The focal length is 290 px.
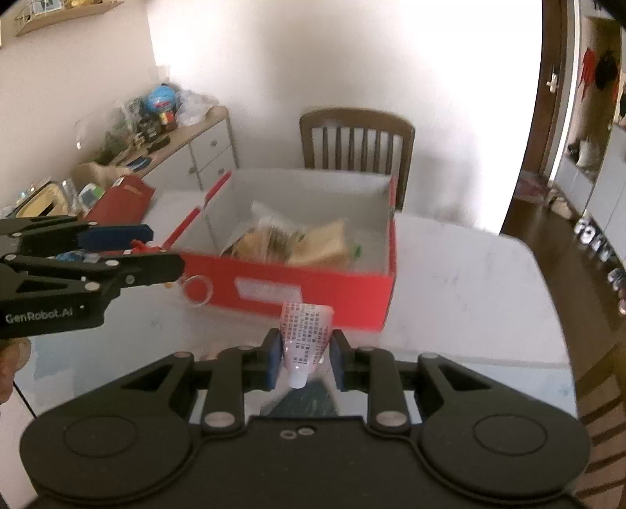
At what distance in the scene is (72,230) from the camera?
145mm

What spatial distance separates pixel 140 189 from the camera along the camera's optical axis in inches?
23.61

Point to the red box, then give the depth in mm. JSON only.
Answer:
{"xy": [297, 283], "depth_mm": 309}

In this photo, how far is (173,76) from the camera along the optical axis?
1014mm

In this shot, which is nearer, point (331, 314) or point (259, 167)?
point (331, 314)

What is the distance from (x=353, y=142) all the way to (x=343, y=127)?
0.083 m

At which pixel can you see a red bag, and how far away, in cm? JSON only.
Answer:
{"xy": [121, 197], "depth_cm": 55.8}

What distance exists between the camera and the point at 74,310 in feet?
0.297

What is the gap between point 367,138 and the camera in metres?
1.055

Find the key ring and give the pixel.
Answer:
[197,289]

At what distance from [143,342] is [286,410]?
225 mm

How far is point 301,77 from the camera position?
950mm

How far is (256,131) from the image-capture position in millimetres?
1159

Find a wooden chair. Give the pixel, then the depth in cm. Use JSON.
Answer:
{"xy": [356, 141], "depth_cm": 107.9}

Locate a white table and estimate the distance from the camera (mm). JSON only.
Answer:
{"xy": [469, 282], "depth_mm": 392}

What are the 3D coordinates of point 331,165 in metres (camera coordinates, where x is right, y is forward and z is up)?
(0.102, 1.171, 0.430)

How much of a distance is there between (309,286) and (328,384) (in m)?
0.113

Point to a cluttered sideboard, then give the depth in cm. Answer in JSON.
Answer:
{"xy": [156, 129], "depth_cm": 97.0}

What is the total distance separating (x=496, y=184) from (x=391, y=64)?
0.660 metres

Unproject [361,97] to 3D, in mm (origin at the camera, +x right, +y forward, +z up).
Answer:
(204, 953, 642)

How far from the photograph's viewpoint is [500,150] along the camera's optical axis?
917 millimetres

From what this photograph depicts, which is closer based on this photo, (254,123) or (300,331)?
(300,331)
